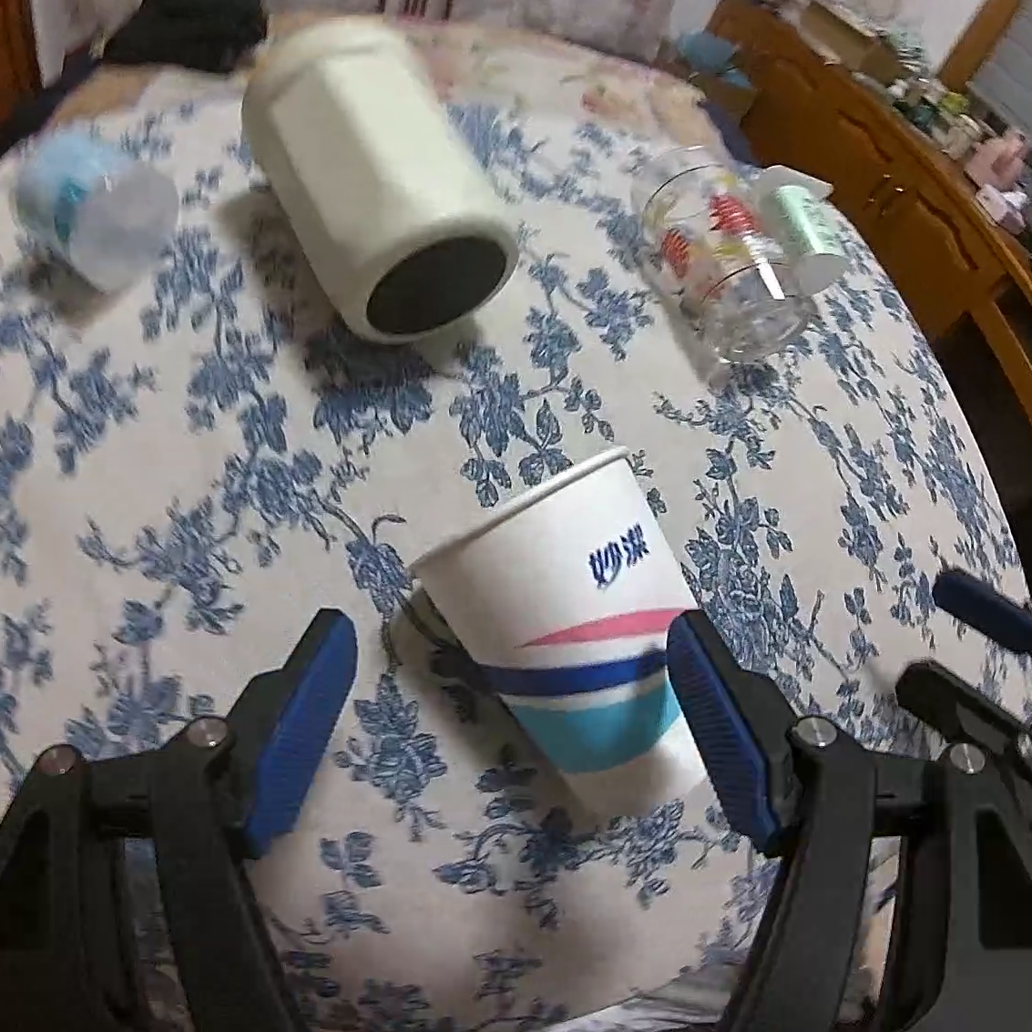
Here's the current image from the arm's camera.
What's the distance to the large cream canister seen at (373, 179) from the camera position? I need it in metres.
That's 0.158 m.

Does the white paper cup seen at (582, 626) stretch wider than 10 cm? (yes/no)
no

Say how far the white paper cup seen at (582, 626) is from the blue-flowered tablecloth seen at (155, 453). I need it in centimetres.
Somewhere around 15.3 cm.

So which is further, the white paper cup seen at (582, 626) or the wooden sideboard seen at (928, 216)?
The wooden sideboard is further away.

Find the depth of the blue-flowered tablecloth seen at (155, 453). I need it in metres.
0.166 m, roughly.

